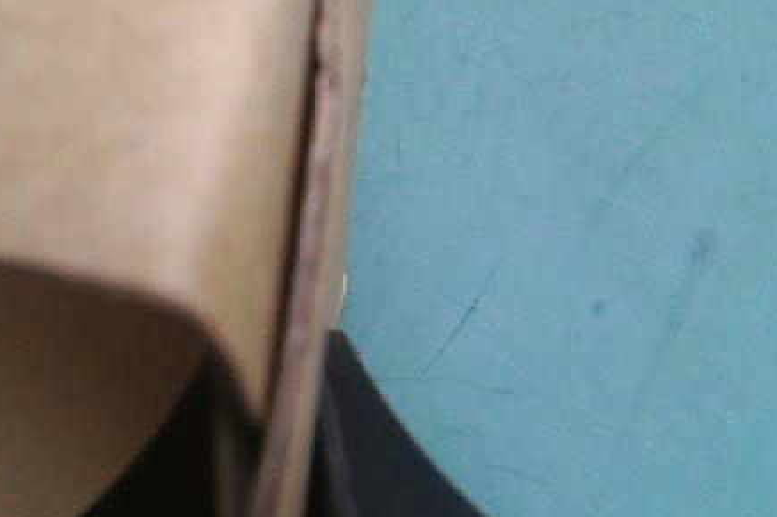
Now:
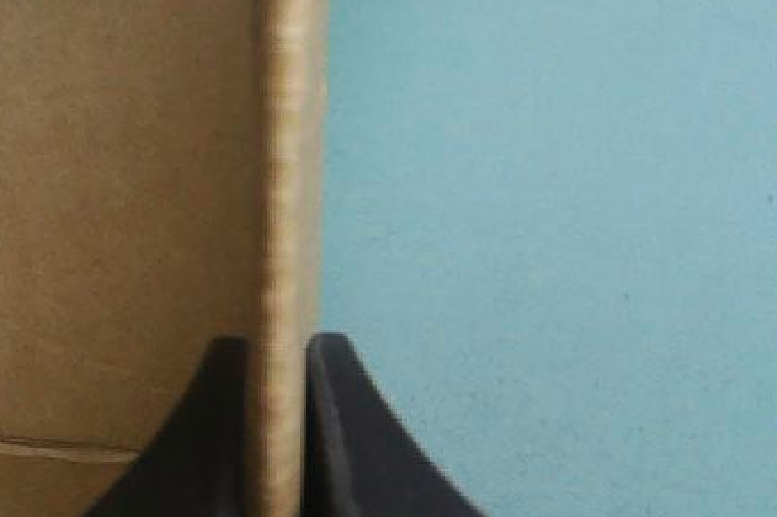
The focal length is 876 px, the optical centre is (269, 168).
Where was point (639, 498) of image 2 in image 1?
[724, 63]
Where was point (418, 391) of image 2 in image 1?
out of view
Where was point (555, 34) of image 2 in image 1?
out of view
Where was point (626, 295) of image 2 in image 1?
out of view
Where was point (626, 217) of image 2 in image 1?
out of view
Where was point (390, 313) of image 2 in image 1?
out of view
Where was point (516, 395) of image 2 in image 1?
out of view
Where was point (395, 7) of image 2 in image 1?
out of view
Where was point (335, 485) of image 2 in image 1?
on the gripper
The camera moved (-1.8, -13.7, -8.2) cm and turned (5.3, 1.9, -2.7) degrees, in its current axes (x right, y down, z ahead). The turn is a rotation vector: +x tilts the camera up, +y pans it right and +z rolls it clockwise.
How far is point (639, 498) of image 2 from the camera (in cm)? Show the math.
Match in image 1: (724, 63)
Lens distortion: small
Corrected for the turn = (724, 63) rotated by (-5.3, -1.9, 2.7) degrees = (688, 166)
Disparity in y = 166 − 498 = -332 px
Pixels from centre = 166 − 168 = -2 px
Depth = (focal length × move down − pixels from centre × move ahead) ÷ disparity = (876 × (-13.7) − (-2) × (-8.2)) ÷ (-332) = (-12001.2 − 16.4) ÷ (-332) = -12017.6 ÷ (-332) = 36.2 cm
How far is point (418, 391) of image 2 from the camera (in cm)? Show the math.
Match in image 1: out of view, so can't triangulate
Depth by eye ≈ 38.0 cm
